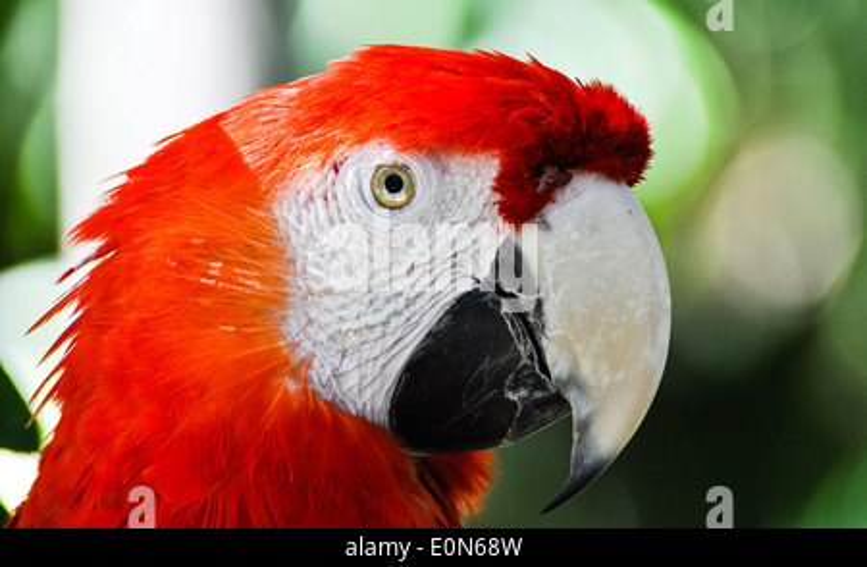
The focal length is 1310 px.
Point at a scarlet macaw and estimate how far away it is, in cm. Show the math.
Pixel: (357, 301)
Edges: (10, 521), (646, 162)
Size in pixels = √((646 − 10)² + (521 − 162)²) = 730 px
Physical size ≈ 16.5 cm
Depth = focal length × physical size ÷ size in pixels = 1310 × 16.5 ÷ 730 = 29.6 cm
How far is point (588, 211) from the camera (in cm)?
29.9
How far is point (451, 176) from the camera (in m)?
0.298
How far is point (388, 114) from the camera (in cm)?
29.4
